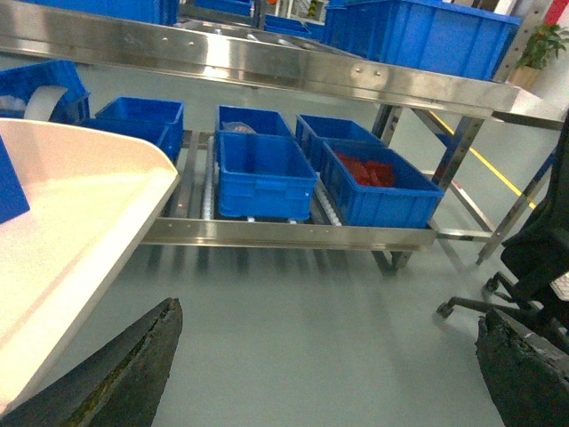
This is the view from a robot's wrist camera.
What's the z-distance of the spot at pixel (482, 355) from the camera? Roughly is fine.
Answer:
0.09 m
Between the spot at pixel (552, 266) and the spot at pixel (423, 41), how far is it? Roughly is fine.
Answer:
0.77 m
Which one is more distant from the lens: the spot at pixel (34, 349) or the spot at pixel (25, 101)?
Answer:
the spot at pixel (25, 101)
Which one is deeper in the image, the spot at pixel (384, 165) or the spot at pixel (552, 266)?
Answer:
the spot at pixel (384, 165)
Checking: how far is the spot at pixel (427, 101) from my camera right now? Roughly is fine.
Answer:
1.08 m
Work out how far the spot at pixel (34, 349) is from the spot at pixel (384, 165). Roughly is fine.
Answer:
1.68 m
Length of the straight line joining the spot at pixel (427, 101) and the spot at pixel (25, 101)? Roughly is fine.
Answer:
1.44 m
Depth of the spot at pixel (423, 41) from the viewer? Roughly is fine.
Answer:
0.95 m
